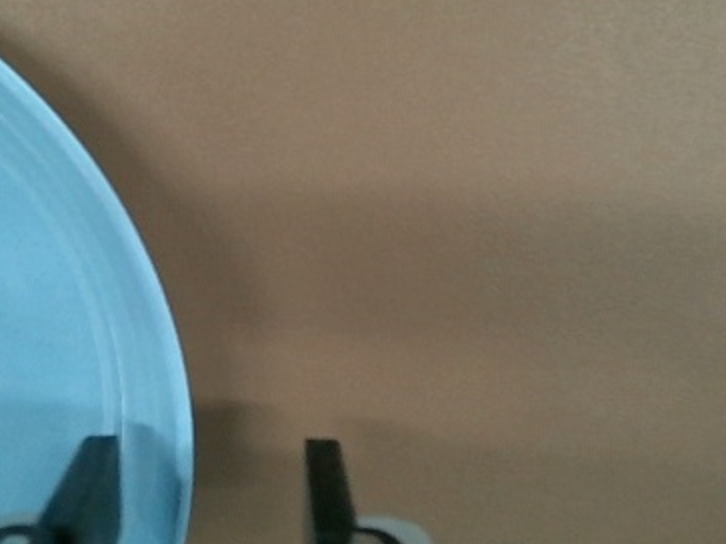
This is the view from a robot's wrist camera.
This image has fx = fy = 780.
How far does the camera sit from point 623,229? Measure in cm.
17.7

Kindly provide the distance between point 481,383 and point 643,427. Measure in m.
0.040

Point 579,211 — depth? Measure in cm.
17.5

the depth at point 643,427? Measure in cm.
19.0

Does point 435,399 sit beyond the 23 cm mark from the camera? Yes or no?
No.

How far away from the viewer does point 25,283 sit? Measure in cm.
16.0

